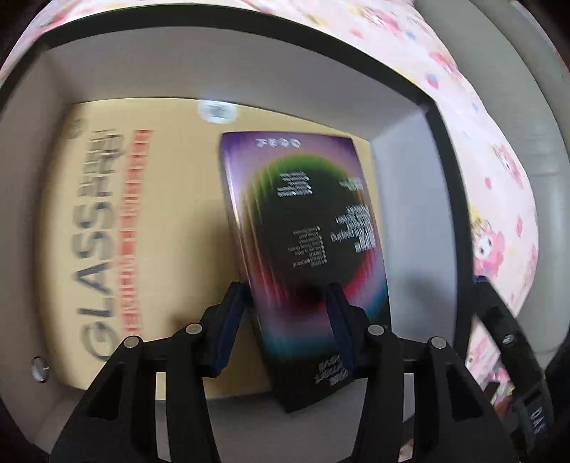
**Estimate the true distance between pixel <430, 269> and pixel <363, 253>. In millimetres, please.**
About 63 millimetres.

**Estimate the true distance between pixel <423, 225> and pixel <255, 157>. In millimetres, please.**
About 137 millimetres.

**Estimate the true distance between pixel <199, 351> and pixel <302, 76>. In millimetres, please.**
About 159 millimetres.

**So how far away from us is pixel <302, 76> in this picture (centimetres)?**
About 11.6 centimetres.

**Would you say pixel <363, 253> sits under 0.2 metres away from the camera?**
Yes.

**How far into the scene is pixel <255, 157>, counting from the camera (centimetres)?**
About 12.0 centimetres.

